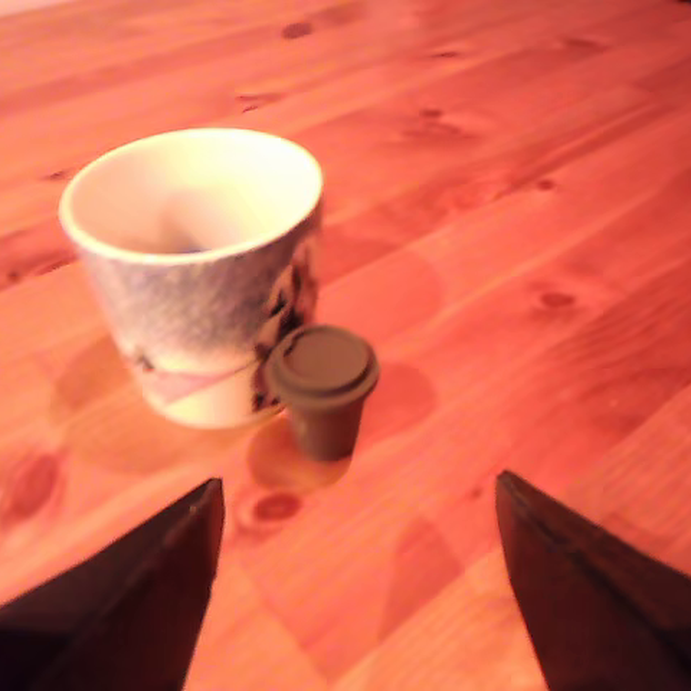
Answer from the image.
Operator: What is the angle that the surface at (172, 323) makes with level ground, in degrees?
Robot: 86
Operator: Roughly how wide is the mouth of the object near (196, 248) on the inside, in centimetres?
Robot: 7.9
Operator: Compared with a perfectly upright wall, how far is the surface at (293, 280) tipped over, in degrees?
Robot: 4
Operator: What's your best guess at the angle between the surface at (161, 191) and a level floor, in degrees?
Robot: 83
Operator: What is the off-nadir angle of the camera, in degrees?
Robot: 47
